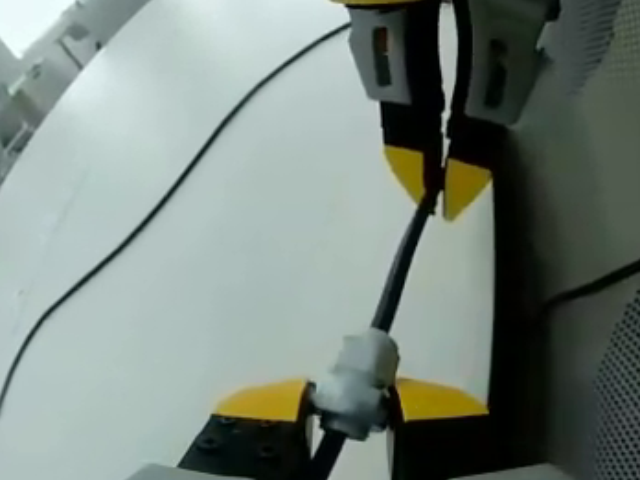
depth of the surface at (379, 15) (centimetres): 13.6
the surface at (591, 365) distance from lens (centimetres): 15.6
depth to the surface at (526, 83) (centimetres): 11.7
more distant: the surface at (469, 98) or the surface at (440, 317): surface at (440, 317)
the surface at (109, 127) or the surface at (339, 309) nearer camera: surface at (339, 309)
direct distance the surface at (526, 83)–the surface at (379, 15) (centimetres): 6.4
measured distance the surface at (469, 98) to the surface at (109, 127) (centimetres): 64.1
